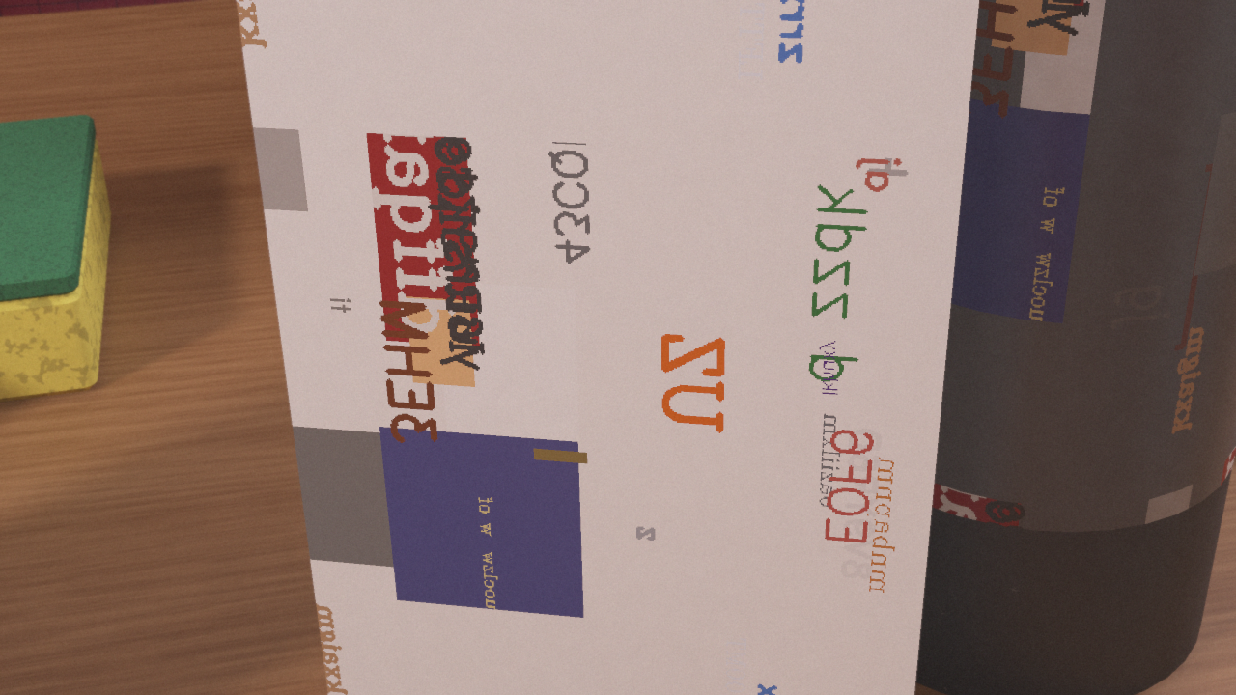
(1) Work out how far the surface at (348, 215) is from the camera's viewpoint. Use millimeters. Just the number.
Solution: 221
(2) From the camera's point of view, is the surface at (592, 433) or the surface at (96, 300) farther away?
Solution: surface at (96, 300)
(3) Which has the larger depth value, the surface at (365, 465) or the surface at (1, 141)?
Solution: surface at (1, 141)
(4) Compute the depth of the surface at (620, 180) in camera coordinates. Use millimeters. Just the number.
Solution: 212
